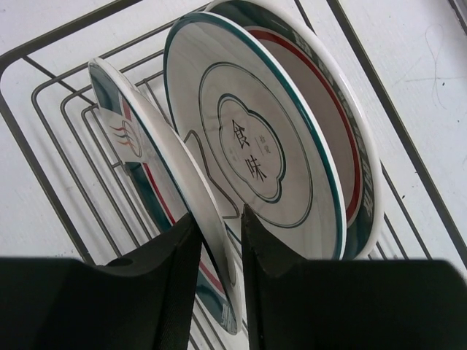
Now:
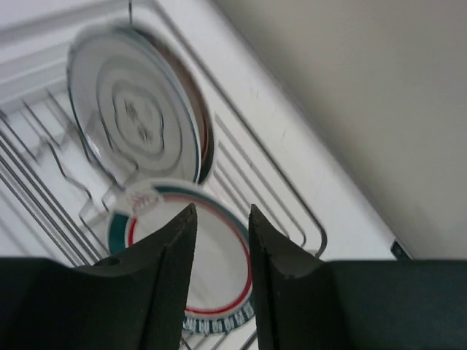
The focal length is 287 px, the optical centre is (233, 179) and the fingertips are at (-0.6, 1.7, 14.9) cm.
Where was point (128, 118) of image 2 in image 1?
[235, 141]
